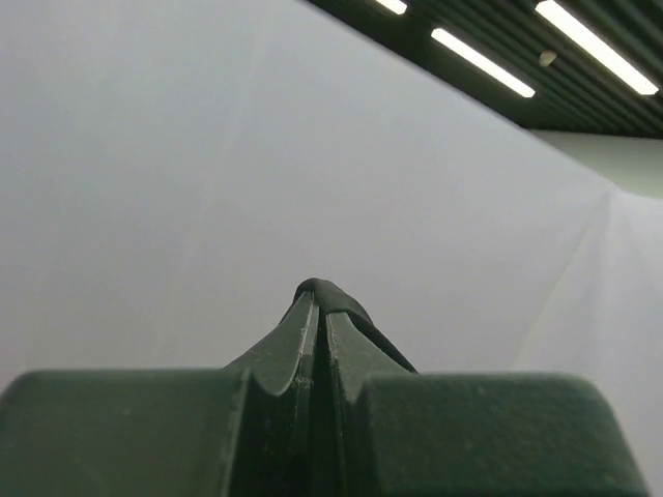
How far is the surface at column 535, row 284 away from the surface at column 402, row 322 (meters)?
Approximately 0.349 meters
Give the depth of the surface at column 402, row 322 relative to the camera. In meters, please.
Approximately 0.846 meters
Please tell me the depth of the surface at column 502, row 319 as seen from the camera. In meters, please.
Approximately 0.935 meters
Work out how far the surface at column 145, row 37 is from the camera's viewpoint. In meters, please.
Approximately 0.554 meters
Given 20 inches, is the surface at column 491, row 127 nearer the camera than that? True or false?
False
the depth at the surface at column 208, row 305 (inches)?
Approximately 27.6 inches
